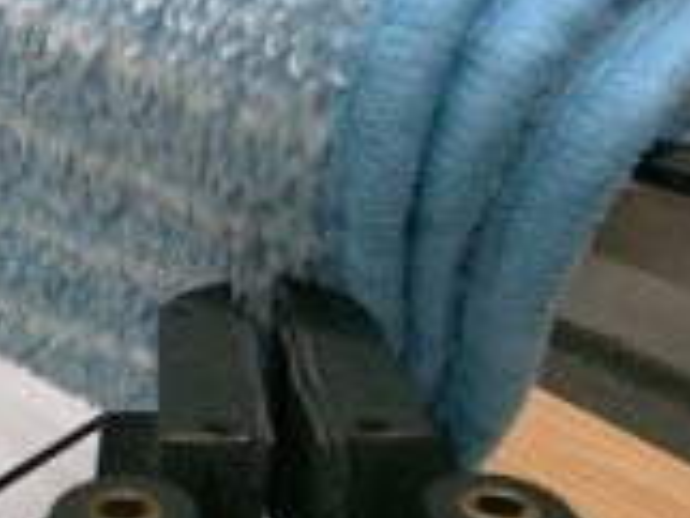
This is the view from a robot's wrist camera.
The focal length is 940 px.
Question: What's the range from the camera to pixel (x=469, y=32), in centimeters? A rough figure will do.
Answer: 11

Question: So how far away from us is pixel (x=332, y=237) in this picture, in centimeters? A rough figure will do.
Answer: 11

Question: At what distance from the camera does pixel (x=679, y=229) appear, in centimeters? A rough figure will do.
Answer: 180

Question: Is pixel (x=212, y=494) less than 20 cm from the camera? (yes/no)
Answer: Yes

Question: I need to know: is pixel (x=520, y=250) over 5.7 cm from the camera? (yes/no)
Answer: Yes

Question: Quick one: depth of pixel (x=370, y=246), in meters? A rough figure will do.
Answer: 0.11

